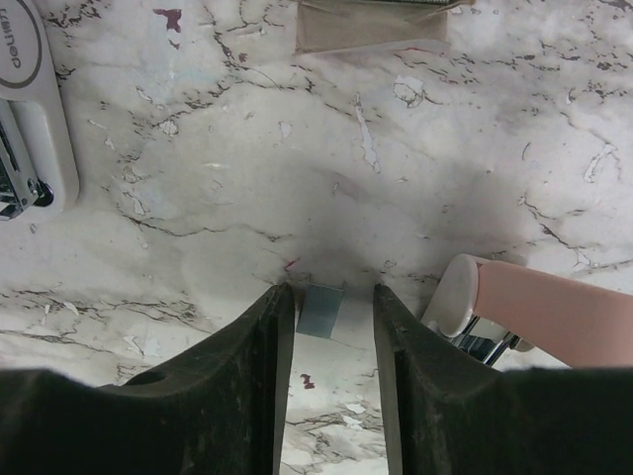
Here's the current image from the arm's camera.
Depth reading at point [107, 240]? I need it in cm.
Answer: 14.7 cm
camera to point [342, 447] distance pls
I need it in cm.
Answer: 20.2 cm
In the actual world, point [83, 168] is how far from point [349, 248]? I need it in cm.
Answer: 8.5 cm
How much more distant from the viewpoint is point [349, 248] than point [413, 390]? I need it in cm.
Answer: 7.3 cm
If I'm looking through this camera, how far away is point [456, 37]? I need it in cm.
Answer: 10.4 cm
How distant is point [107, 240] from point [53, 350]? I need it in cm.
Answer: 6.7 cm
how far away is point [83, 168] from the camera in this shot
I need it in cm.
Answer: 13.3 cm
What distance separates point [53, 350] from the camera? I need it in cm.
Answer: 18.0 cm
